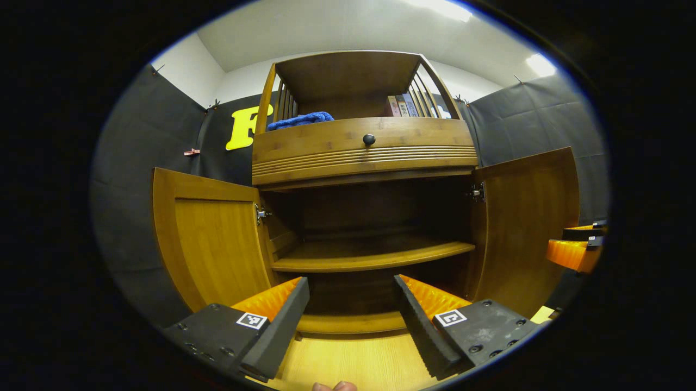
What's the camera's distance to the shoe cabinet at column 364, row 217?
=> 72.5 centimeters
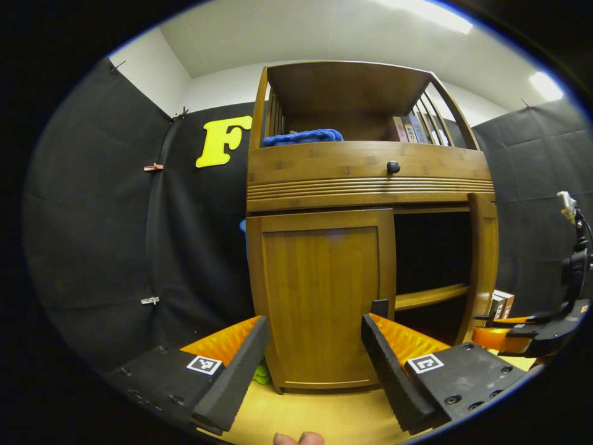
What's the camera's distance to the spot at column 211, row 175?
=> 81.4 centimeters
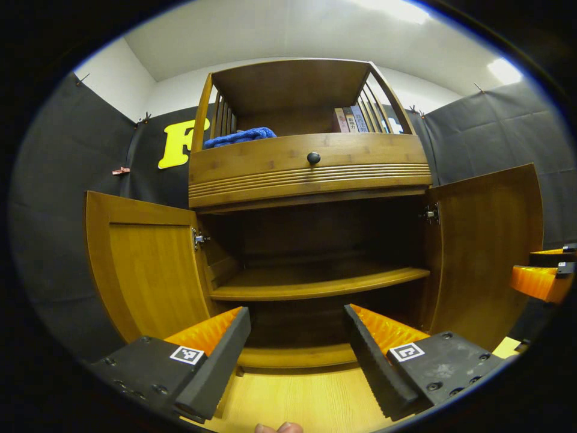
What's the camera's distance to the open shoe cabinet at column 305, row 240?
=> 73.3 centimeters
